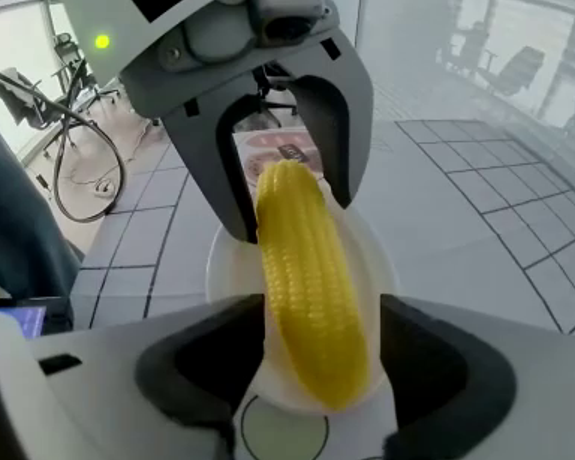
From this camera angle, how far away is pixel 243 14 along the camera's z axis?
75 mm

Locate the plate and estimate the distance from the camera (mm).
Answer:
(361, 243), 164 mm

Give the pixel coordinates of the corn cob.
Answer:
[310,279]

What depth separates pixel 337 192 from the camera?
145 mm

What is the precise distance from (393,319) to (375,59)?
925 mm

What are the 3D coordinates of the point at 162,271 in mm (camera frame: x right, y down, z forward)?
(-98, 35, 172)

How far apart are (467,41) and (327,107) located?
1.570 feet

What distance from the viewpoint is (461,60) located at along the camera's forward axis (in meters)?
0.305

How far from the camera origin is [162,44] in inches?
3.13

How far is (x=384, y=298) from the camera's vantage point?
7.9 cm

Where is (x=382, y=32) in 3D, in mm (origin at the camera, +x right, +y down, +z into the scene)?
(311, -672, 540)

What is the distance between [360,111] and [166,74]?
0.359 feet

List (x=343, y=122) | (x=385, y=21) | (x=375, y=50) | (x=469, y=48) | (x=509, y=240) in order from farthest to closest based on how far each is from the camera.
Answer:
(x=375, y=50) > (x=385, y=21) > (x=469, y=48) > (x=509, y=240) > (x=343, y=122)

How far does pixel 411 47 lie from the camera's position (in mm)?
442

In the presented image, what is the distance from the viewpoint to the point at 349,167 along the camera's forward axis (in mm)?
134

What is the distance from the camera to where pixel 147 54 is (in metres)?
0.085

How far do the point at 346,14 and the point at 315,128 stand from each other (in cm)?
114.9

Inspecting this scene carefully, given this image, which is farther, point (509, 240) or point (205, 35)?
point (509, 240)
